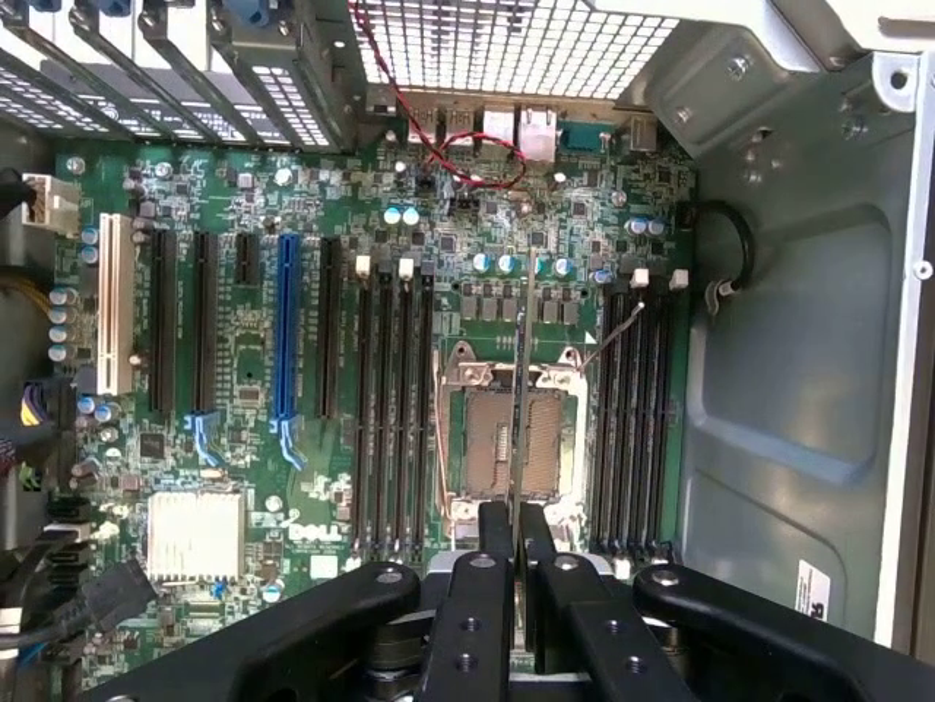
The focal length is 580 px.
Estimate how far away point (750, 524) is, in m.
0.24
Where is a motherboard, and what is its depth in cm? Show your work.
Pixel: (300, 342)
Edges: (77, 413), (684, 390)
Apparent span = sqrt((684 - 77)^2 + (413 - 390)^2) = 607 px
True span ≈ 30.7 cm
Depth = focal length * true span / apparent span = 580 * 30.7 / 607 = 29.3 cm
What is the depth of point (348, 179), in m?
0.29
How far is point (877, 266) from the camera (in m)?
0.17
